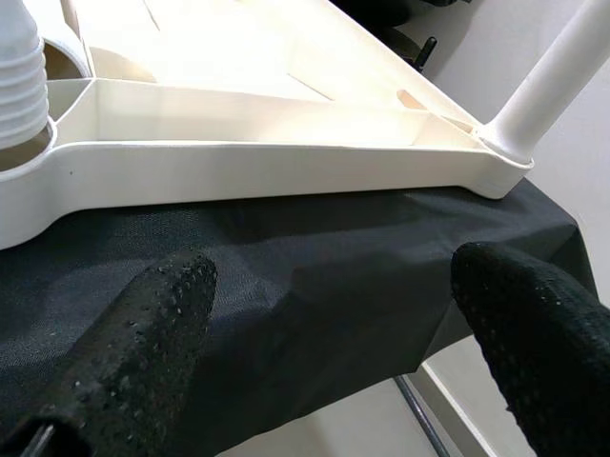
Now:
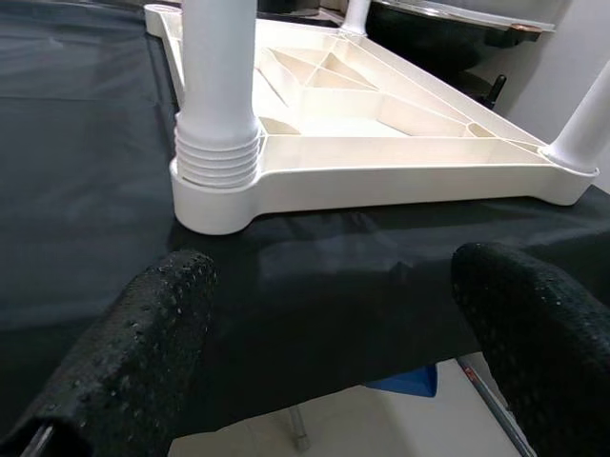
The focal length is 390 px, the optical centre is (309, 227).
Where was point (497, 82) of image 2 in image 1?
[426, 44]
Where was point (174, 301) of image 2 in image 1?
on the gripper
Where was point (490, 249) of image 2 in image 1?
on the gripper
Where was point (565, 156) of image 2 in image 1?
[502, 141]
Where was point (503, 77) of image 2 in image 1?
[434, 39]
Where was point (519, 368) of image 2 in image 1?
on the gripper
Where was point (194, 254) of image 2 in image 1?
on the gripper
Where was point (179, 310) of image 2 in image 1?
on the gripper
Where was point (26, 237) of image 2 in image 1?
out of view
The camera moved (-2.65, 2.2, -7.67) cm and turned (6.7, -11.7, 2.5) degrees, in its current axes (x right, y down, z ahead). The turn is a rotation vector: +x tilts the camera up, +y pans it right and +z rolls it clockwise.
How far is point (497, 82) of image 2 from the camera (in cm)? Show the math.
In image 1: (426, 44)
Lens distortion: small
Corrected for the turn = (426, 44) rotated by (-6.7, 11.7, -2.5) degrees = (504, 78)
Shift in x = 504 - 497 = 7 px, too small to triangulate
Depth ≈ 66.2 cm
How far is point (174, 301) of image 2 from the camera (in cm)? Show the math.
In image 1: it moves with the camera, so can't triangulate
Depth ≈ 7.3 cm
